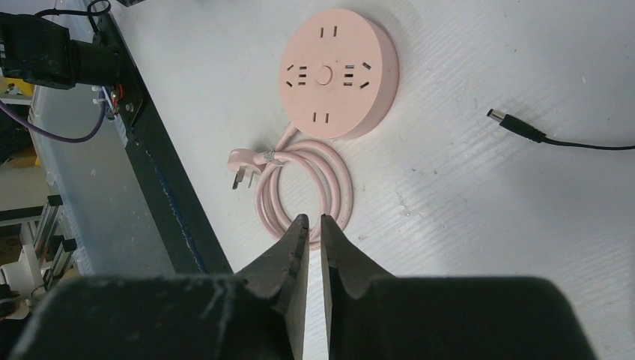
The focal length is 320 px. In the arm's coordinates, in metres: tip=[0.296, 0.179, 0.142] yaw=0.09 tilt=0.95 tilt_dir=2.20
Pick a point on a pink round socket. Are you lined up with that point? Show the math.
Pink round socket: at (340, 63)
Spot straight below the gripper: (411, 191)
Error right in the picture ≈ -0.045 m
Error up in the picture ≈ 0.097 m
Picture right, in the arm's axes = (cos(yaw), sin(yaw)) = (cos(0.09), sin(0.09)) = (0.996, 0.090)
Picture up, in the arm's axes = (-sin(yaw), cos(yaw)) = (-0.090, 0.996)
Move = error right × picture right + error up × picture up = -0.045 × (0.996, 0.090) + 0.097 × (-0.090, 0.996) = (-0.054, 0.093) m
Target = tip + move = (0.296, 0.179) + (-0.054, 0.093) = (0.242, 0.272) m
Distance to move = √((-0.054)² + 0.093²) = 0.108 m
Lined up (within 0.02 m)? 0.108 ≥ 0.02, so no
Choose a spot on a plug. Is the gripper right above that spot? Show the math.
Plug: at (241, 164)
Spot straight below the gripper: (411, 191)
Error right in the picture ≈ -0.163 m
Error up in the picture ≈ 0.019 m
Picture right, in the arm's axes = (cos(yaw), sin(yaw)) = (cos(0.09), sin(0.09)) = (0.996, 0.090)
Picture up, in the arm's axes = (-sin(yaw), cos(yaw)) = (-0.090, 0.996)
Move = error right × picture right + error up × picture up = -0.163 × (0.996, 0.090) + 0.019 × (-0.090, 0.996) = (-0.164, 0.004) m
Target = tip + move = (0.296, 0.179) + (-0.164, 0.004) = (0.132, 0.183) m
Distance to move = √((-0.164)² + 0.004²) = 0.164 m
Lined up (within 0.02 m)? 0.164 ≥ 0.02, so no
